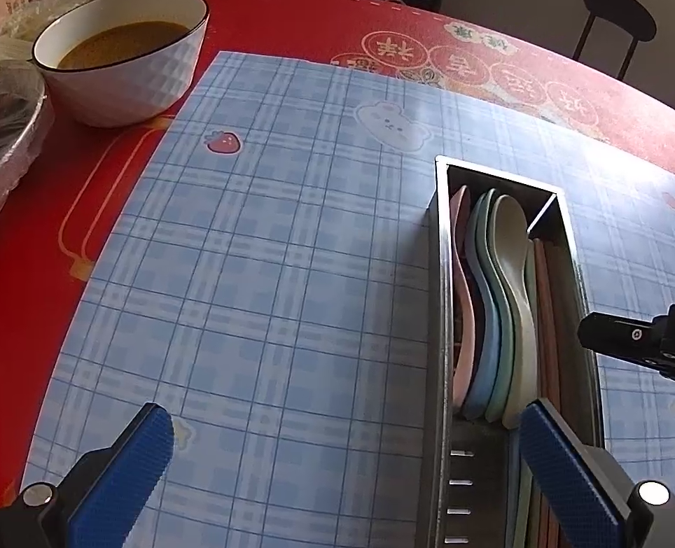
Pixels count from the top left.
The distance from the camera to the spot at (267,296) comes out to 244 millimetres.
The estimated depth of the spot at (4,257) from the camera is 230 millimetres.
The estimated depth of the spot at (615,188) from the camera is 353 millimetres.
